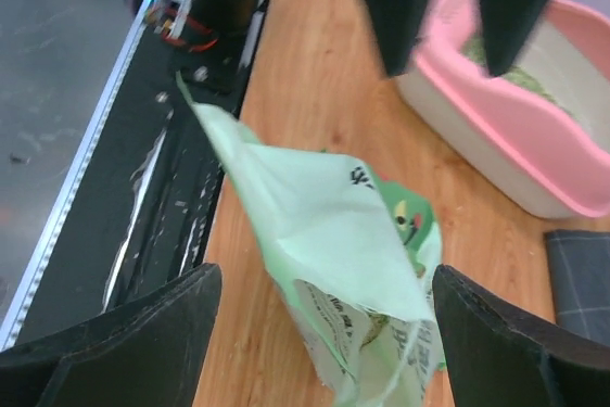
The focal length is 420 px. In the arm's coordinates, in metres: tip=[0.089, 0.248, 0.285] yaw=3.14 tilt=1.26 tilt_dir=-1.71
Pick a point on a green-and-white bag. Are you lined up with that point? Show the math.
Green-and-white bag: pixel (333, 226)
Going straight down, the gripper lands at: (221, 342)
Gap right in the picture ≈ 0.037 m
Gap up in the picture ≈ 0.054 m
Picture right, in the arm's axes = (cos(yaw), sin(yaw)) = (cos(3.14), sin(3.14)) = (-1.000, 0.002)
Picture up, in the arm's axes = (-sin(yaw), cos(yaw)) = (-0.002, -1.000)
Move = gap right × picture right + gap up × picture up = 0.037 × (-1.000, 0.002) + 0.054 × (-0.002, -1.000) = (-0.037, -0.054) m
New position = tip + move = (0.089, 0.248) + (-0.037, -0.054) = (0.052, 0.194) m
Length of the move = √((-0.037)² + (-0.054)²) = 0.065 m
Lined up (within 0.02 m)? 0.065 ≥ 0.02, so no
